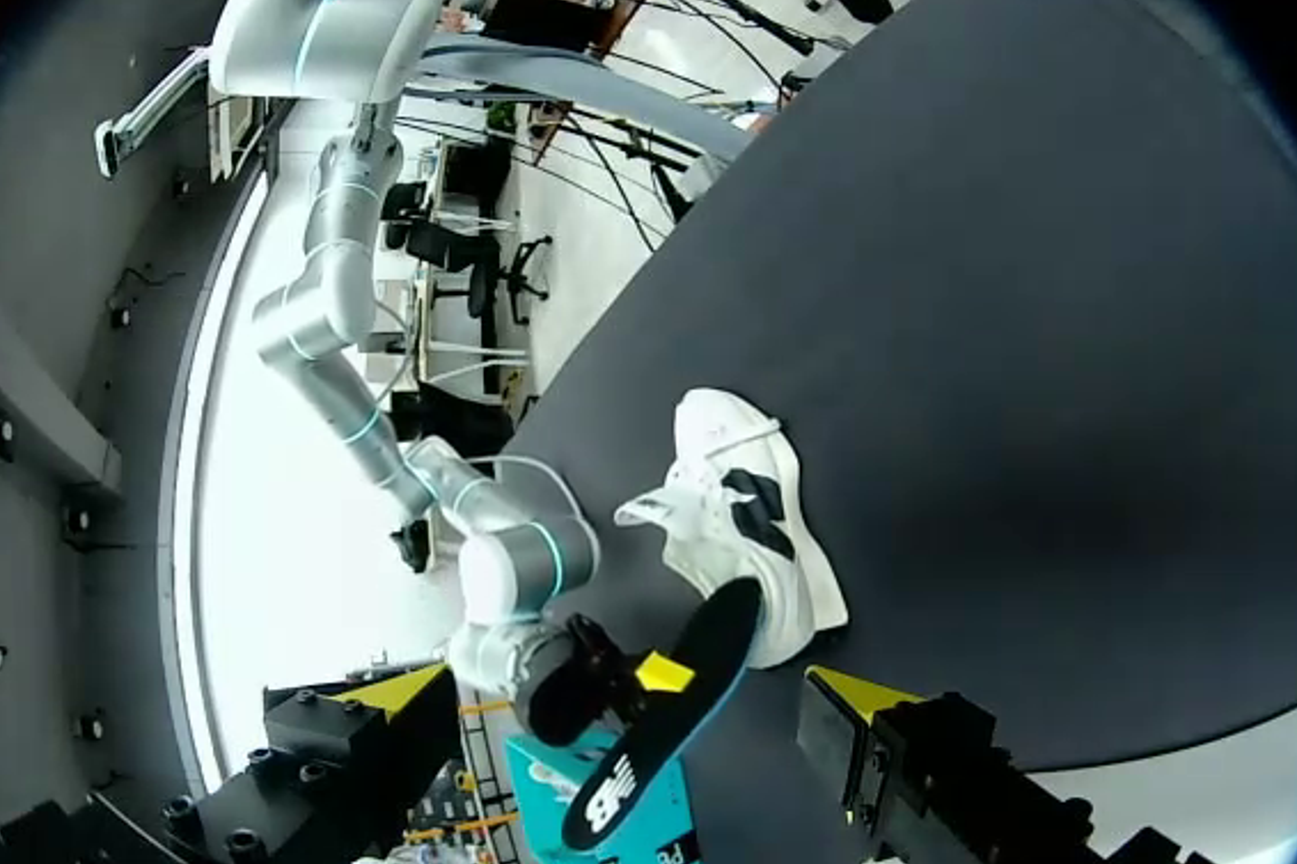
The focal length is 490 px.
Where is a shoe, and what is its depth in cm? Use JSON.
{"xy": [729, 509], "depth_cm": 41.2}
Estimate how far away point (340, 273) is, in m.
0.502
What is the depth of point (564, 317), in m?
2.760
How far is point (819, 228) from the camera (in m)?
0.393
